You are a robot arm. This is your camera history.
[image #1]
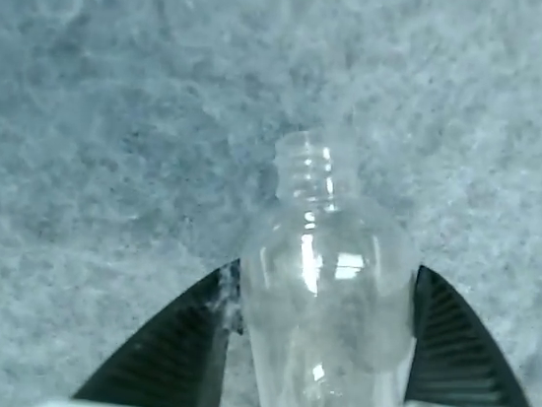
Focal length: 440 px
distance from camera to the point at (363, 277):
118 mm.
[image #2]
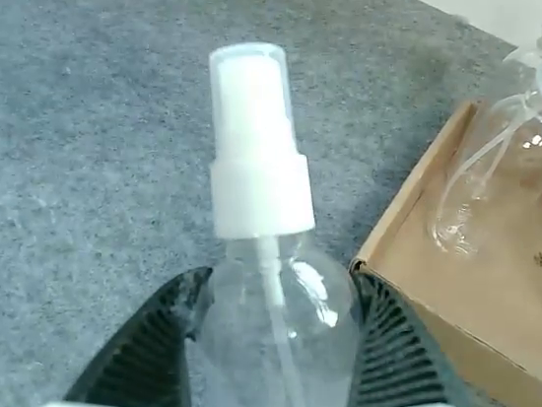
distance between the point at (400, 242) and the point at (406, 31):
239 mm.
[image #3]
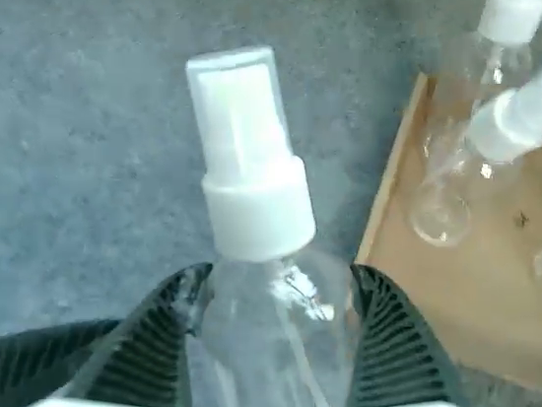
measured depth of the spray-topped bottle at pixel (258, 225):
98 mm.
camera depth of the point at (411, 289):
256 mm.
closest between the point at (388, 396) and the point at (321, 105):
The point at (388, 396).
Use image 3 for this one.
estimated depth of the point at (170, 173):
315 mm.
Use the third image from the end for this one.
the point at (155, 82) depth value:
111 mm.
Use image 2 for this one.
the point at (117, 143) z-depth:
294 mm.
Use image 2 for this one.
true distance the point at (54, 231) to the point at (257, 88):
197 mm.
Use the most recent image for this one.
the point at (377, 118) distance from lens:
301 mm.
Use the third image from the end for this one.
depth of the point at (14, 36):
108 mm.
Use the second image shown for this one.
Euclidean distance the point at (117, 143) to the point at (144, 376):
233 mm.
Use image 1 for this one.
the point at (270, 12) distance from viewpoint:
104 mm.
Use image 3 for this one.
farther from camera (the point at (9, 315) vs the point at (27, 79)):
The point at (27, 79).
